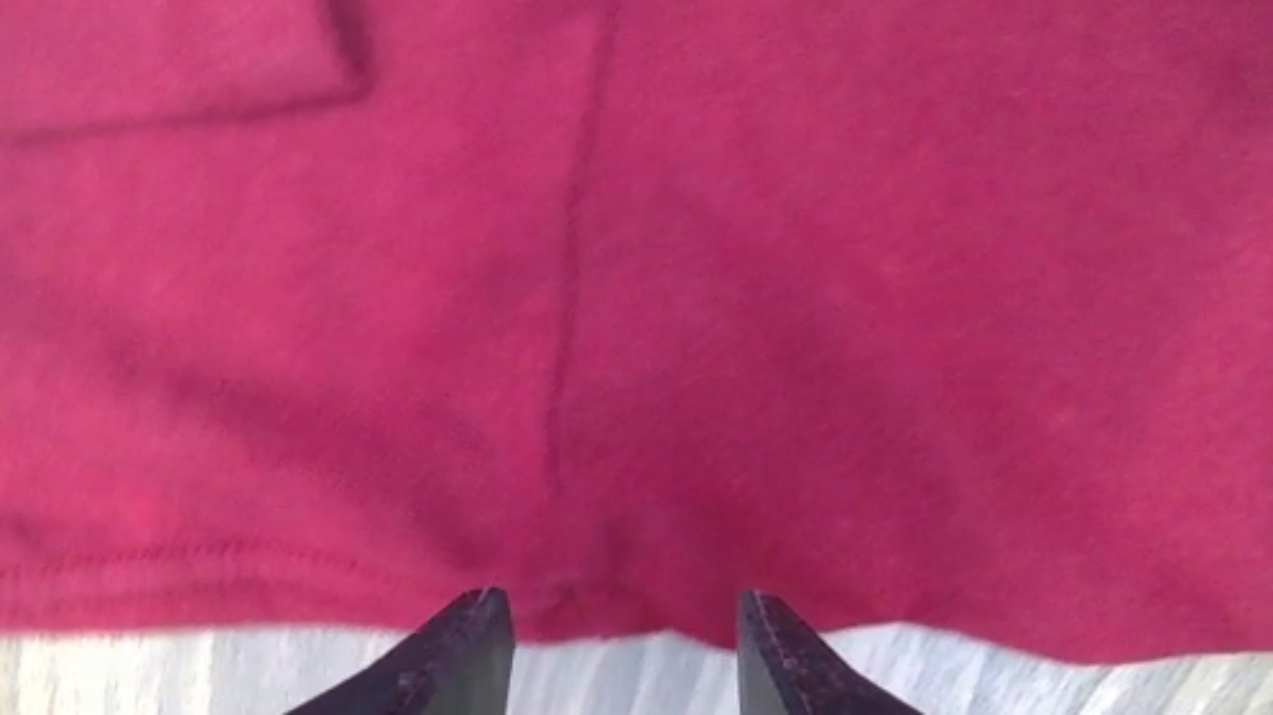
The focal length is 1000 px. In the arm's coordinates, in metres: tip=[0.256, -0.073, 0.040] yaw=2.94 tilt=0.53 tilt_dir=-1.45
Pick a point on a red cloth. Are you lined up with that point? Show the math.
Red cloth: pixel (963, 248)
Going straight down, the gripper lands at: (654, 536)
Error right in the picture ~ 0.047 m
Error up in the picture ~ 0.049 m
Picture right, in the arm's axes = (cos(yaw), sin(yaw)) = (cos(2.94), sin(2.94)) = (-0.980, 0.200)
Picture up, in the arm's axes = (-sin(yaw), cos(yaw)) = (-0.200, -0.980)
Move = error right * picture right + error up * picture up = 0.047 * (-0.980, 0.200) + 0.049 * (-0.200, -0.980) = (-0.056, -0.039) m
Goal = tip + move = (0.256, -0.073) + (-0.056, -0.039) = (0.200, -0.112) m
Distance to move = sqrt((-0.056)**2 + (-0.039)**2) = 0.068 m
Lined up (within 0.02 m)? 0.068 >= 0.02, so no
